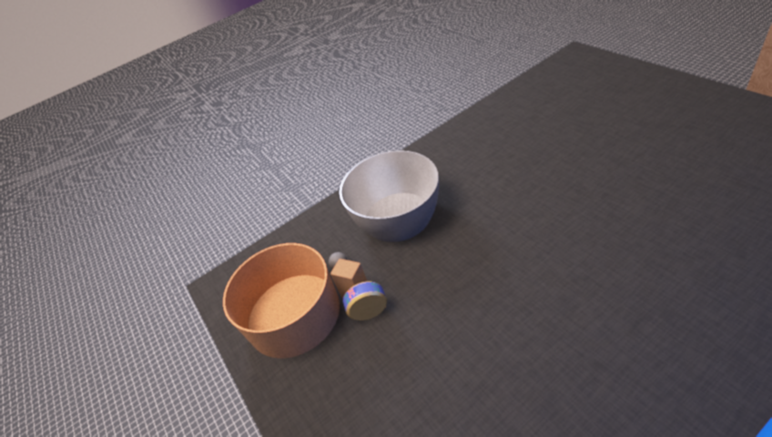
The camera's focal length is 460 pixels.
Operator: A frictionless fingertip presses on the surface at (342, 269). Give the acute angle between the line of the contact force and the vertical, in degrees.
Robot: 0
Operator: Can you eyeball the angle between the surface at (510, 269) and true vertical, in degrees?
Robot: 90
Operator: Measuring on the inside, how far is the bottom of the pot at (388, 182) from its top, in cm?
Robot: 11
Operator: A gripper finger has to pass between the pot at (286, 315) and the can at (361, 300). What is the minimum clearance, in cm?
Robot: 2
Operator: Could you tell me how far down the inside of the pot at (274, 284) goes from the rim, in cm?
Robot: 11
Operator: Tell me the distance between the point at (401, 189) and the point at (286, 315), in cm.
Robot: 43
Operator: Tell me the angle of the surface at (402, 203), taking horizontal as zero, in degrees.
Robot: 0
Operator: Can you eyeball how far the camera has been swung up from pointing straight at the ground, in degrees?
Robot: 46
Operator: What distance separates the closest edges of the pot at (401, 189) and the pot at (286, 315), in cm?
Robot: 12
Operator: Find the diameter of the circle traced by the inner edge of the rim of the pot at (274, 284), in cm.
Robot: 21
